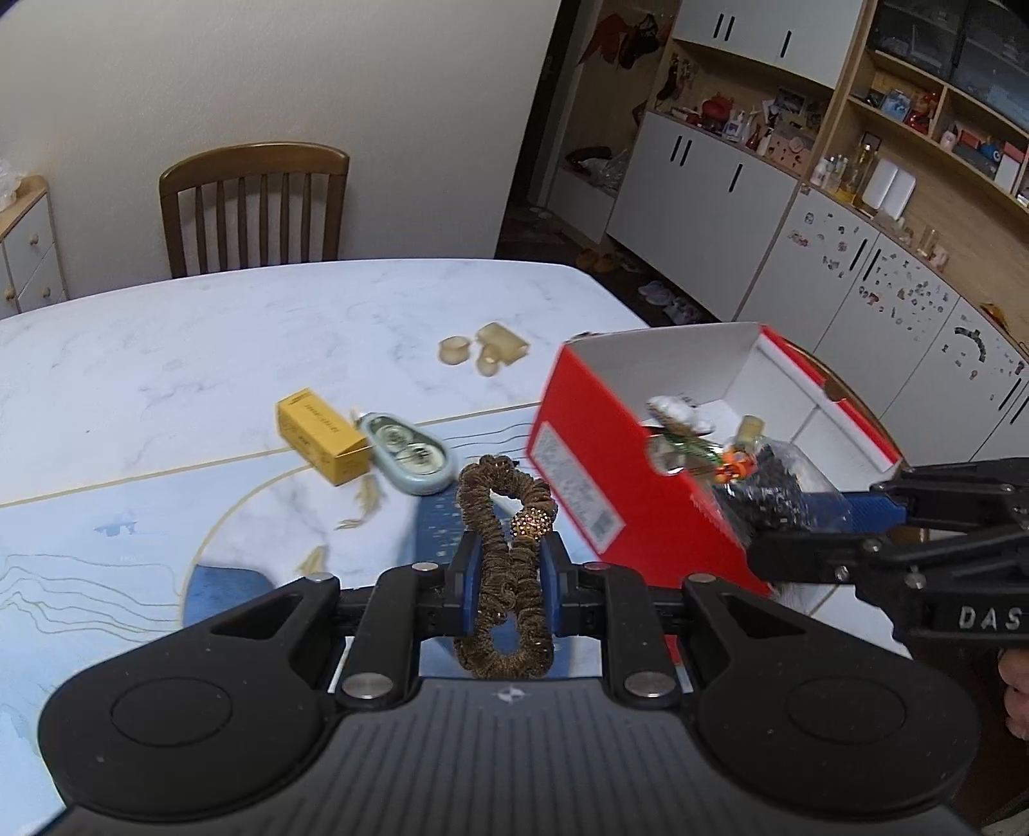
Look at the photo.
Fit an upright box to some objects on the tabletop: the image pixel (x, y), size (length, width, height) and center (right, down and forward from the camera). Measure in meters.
- yellow box: [328, 442], [0.078, 0.033, 0.033], [-0.141, 0.019, 0.332] m

